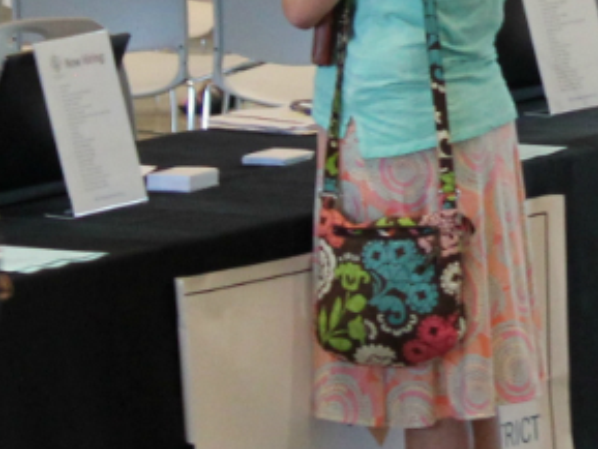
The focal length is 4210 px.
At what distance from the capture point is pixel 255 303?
587 centimetres

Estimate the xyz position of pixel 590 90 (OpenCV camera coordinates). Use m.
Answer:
(0.52, -0.24, 7.56)

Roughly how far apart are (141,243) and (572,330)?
126 cm

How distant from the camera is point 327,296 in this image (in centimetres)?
568

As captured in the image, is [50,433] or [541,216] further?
[541,216]

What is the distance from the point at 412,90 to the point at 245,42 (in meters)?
4.48

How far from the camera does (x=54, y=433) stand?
5259 millimetres

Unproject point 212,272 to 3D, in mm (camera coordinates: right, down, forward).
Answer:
(-119, 65, 5749)

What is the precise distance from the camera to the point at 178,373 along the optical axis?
567 centimetres

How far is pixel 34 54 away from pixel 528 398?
845mm

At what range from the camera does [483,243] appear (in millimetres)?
5742

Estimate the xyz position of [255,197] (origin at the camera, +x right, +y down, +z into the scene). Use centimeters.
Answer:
(-6, -4, 626)

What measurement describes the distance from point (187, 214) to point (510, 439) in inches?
31.5

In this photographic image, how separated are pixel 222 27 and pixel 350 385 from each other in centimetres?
420

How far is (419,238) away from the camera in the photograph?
5.53 meters

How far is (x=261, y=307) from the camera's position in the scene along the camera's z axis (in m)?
5.89

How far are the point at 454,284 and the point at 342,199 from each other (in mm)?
221

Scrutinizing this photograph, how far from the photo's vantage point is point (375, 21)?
5569mm

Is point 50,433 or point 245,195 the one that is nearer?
point 50,433

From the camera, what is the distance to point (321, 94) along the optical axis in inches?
226
